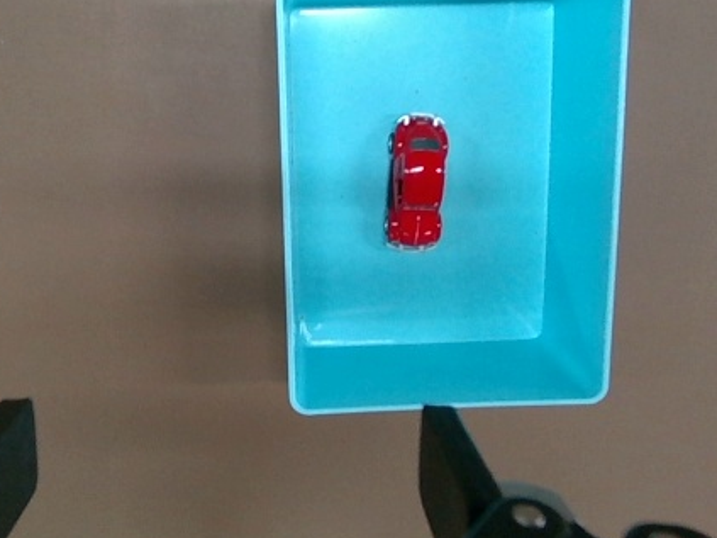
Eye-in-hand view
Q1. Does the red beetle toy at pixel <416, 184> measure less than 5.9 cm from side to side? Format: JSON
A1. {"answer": true}

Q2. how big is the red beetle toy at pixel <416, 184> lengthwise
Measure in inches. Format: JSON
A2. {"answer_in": 4.4}

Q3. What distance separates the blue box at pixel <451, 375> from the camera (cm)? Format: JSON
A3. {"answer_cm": 52.7}

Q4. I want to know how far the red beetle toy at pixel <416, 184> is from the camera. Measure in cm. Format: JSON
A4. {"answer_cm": 51.9}

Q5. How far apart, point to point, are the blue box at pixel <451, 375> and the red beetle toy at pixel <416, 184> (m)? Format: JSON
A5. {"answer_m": 0.158}

